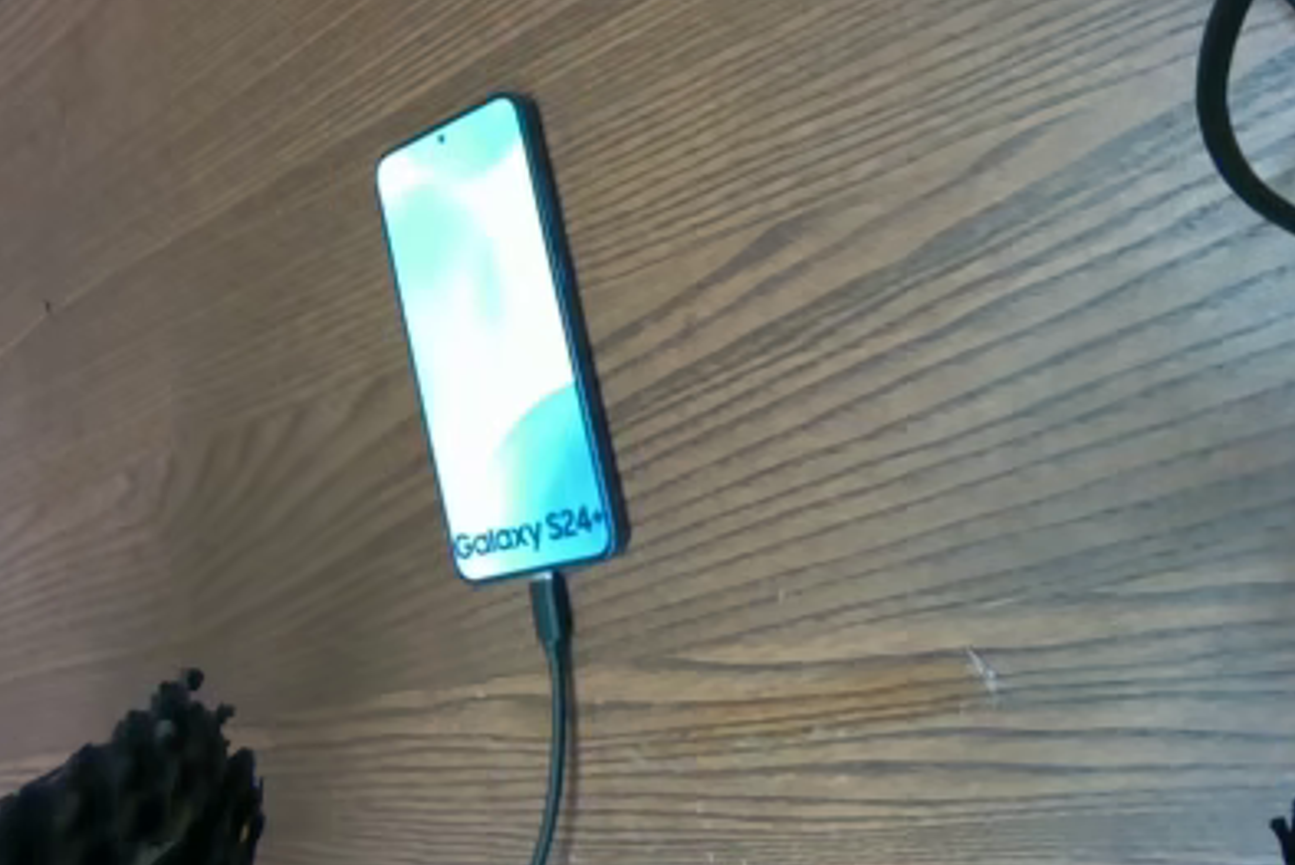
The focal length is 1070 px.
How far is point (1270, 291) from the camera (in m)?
0.252
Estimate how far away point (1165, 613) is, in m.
0.267
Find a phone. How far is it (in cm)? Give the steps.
Location: (484, 281)
Endpoints: (450, 119), (545, 567)
Size in the image = sqrt((545 - 450)^2 + (567 - 119)^2) = 458 px
Physical size ≈ 15.6 cm
Distance from the camera = focal length * physical size / size in the image = 1070 * 15.6 / 458 = 36.4 cm
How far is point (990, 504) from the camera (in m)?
0.288
